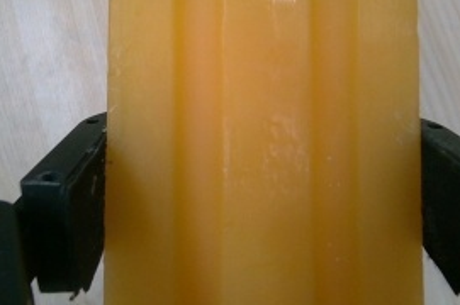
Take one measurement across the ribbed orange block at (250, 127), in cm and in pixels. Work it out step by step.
Real size ≈ 6.5 cm
Endpoints: (107, 127), (418, 127)
Size in the image = 418 − 107 = 311 px
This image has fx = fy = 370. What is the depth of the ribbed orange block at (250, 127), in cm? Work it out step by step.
Distance = focal length × real size ÷ size in the image = 370 × 6.5 ÷ 311 = 7.7 cm
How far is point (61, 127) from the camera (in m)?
0.188
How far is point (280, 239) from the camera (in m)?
0.073
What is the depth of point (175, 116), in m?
0.076
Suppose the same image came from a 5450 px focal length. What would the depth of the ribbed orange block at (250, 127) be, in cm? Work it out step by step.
Distance = focal length × real size ÷ size in the image = 5450 × 6.5 ÷ 311 = 113.9 cm
